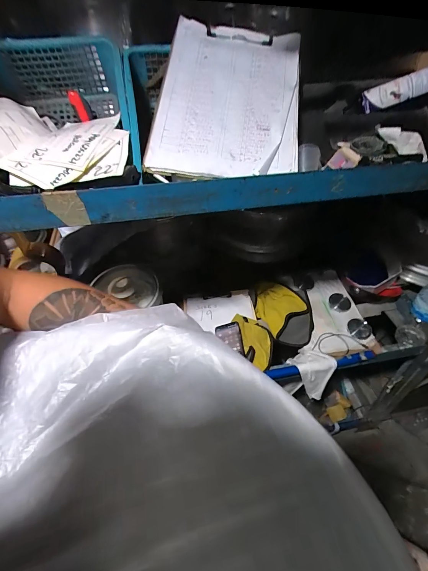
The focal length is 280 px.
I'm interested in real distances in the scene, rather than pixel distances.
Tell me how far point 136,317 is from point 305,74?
50.3 centimetres

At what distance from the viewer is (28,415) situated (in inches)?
12.13

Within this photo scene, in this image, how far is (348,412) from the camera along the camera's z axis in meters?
1.24

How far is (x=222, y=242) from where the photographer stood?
1111 millimetres

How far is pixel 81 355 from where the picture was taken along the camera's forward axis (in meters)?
0.33

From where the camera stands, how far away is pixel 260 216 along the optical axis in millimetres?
1000

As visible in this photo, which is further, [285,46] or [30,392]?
[285,46]

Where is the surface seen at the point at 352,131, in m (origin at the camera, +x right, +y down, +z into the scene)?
(0.270, -0.299, 0.542)

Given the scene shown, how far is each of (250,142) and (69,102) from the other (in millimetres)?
386

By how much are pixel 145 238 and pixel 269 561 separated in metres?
0.88

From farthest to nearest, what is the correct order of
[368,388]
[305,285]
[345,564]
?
1. [368,388]
2. [305,285]
3. [345,564]

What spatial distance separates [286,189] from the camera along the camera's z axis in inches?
15.76

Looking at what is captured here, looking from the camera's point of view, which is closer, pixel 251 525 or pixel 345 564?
pixel 345 564

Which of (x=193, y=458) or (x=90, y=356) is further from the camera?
(x=90, y=356)

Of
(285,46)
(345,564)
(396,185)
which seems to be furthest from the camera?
(285,46)

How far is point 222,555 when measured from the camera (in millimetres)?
222

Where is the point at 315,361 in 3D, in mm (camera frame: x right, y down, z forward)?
(284, 214, 782)

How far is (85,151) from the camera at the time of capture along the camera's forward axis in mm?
388

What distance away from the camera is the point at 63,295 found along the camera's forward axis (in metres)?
0.38

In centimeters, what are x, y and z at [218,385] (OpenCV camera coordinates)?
(0.4, 11.2, 31.1)

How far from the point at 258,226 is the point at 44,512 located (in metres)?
0.96

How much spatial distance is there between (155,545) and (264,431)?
128 mm

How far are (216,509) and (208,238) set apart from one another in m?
0.91
